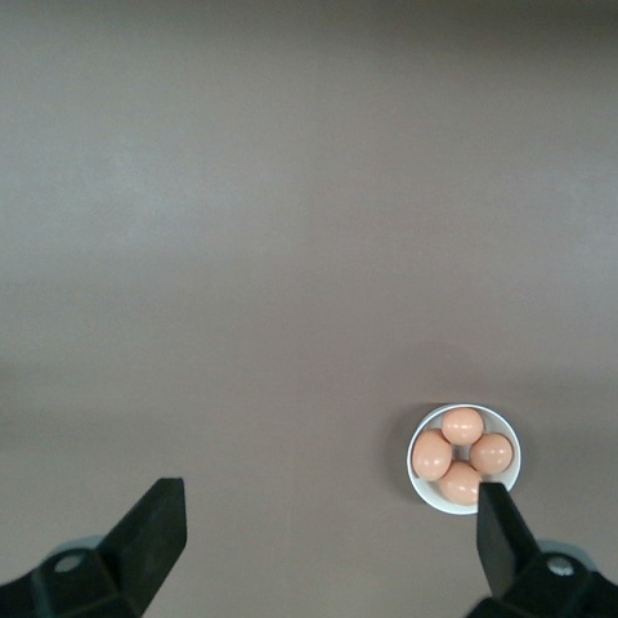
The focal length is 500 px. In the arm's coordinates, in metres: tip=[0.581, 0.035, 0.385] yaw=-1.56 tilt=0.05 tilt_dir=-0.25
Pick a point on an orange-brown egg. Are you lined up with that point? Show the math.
Orange-brown egg: pixel (433, 451)
Spot straight below the gripper: (350, 343)
Gap right in the picture: about 0.084 m
Gap up in the picture: about -0.108 m
Picture right, in the arm's axes = (cos(yaw), sin(yaw)) = (cos(-1.56), sin(-1.56)) = (0.011, -1.000)
Picture up, in the arm's axes = (-sin(yaw), cos(yaw)) = (1.000, 0.011)
Move = gap right * picture right + gap up * picture up = 0.084 * (0.011, -1.000) + (-0.108) * (1.000, 0.011) = (-0.107, -0.085) m
Goal = tip + move = (0.581, 0.035) + (-0.107, -0.085) = (0.474, -0.050) m
Distance to move = sqrt((-0.107)^2 + (-0.085)^2) = 0.137 m
Lined up (within 0.02 m)? 0.137 >= 0.02, so no
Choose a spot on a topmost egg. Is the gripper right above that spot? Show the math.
Topmost egg: pixel (461, 421)
Spot straight below the gripper: (350, 343)
Gap right in the picture: about 0.113 m
Gap up in the picture: about -0.077 m
Picture right, in the arm's axes = (cos(yaw), sin(yaw)) = (cos(-1.56), sin(-1.56)) = (0.011, -1.000)
Picture up, in the arm's axes = (-sin(yaw), cos(yaw)) = (1.000, 0.011)
Move = gap right * picture right + gap up * picture up = 0.113 * (0.011, -1.000) + (-0.077) * (1.000, 0.011) = (-0.076, -0.114) m
Goal = tip + move = (0.581, 0.035) + (-0.076, -0.114) = (0.505, -0.079) m
Distance to move = sqrt((-0.076)^2 + (-0.114)^2) = 0.137 m
Lined up (within 0.02 m)? 0.137 >= 0.02, so no
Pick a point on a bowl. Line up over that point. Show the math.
Bowl: pixel (496, 424)
Spot straight below the gripper: (350, 343)
Gap right in the picture: about 0.154 m
Gap up in the picture: about -0.086 m
Picture right, in the arm's axes = (cos(yaw), sin(yaw)) = (cos(-1.56), sin(-1.56)) = (0.011, -1.000)
Picture up, in the arm's axes = (-sin(yaw), cos(yaw)) = (1.000, 0.011)
Move = gap right * picture right + gap up * picture up = 0.154 * (0.011, -1.000) + (-0.086) * (1.000, 0.011) = (-0.084, -0.155) m
Goal = tip + move = (0.581, 0.035) + (-0.084, -0.155) = (0.497, -0.120) m
Distance to move = sqrt((-0.084)^2 + (-0.155)^2) = 0.176 m
Lined up before the move (within 0.02 m)? 0.176 >= 0.02, so no
